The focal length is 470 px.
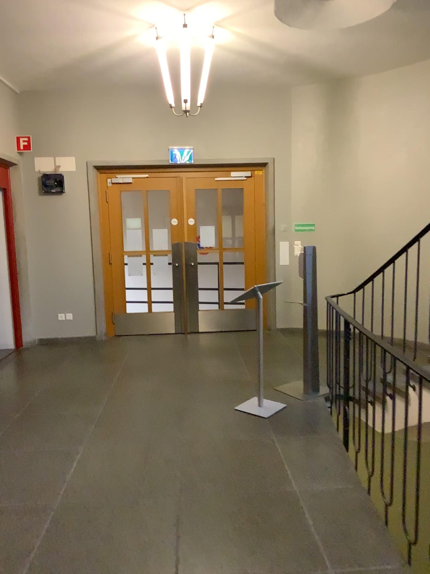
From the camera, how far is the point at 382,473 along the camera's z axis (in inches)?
106

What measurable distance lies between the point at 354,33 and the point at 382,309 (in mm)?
2613

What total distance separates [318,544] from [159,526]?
0.80 meters

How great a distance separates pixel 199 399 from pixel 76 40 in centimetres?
351

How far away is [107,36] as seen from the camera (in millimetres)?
4371

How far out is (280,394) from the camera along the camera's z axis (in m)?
4.30

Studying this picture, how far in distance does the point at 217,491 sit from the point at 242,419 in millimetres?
1050

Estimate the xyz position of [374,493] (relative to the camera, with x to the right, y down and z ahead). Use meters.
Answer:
(0.89, 1.18, 2.64)

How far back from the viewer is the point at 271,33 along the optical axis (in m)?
4.39

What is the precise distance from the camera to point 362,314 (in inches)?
157

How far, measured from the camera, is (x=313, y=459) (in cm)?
309

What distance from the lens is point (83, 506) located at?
263 cm

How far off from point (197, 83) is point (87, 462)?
3326 millimetres

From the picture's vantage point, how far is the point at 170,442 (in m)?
3.41

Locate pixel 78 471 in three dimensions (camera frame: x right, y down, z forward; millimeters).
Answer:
(-864, 1209, 3020)

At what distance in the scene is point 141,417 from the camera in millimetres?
3855

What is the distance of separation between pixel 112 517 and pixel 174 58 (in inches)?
148

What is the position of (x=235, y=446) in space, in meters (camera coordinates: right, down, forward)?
(0.15, 1.16, 3.33)
